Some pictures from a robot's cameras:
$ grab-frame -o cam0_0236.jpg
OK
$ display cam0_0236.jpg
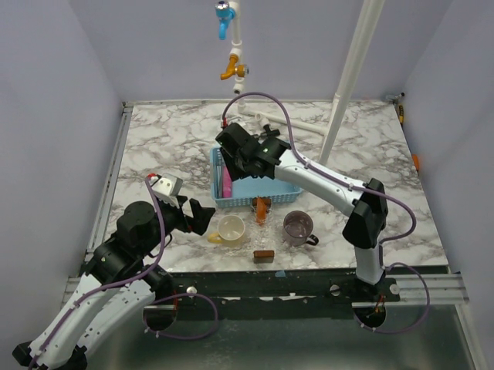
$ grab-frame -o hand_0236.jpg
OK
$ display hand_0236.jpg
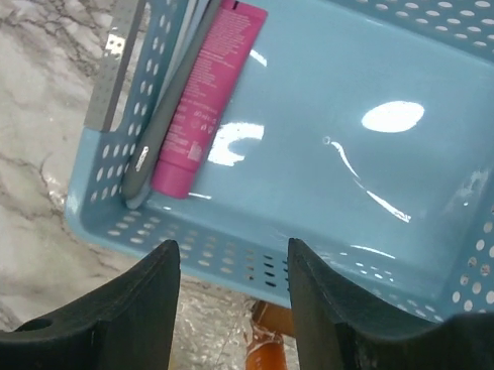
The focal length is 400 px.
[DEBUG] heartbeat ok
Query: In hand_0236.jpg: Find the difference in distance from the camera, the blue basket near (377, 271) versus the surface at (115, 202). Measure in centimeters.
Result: 4.2 centimetres.
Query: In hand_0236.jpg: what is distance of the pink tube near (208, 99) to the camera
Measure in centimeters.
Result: 28.0 centimetres.
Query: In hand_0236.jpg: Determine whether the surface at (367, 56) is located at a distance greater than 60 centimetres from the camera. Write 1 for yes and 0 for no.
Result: 0
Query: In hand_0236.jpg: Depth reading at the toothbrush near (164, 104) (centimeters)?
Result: 27.9 centimetres.
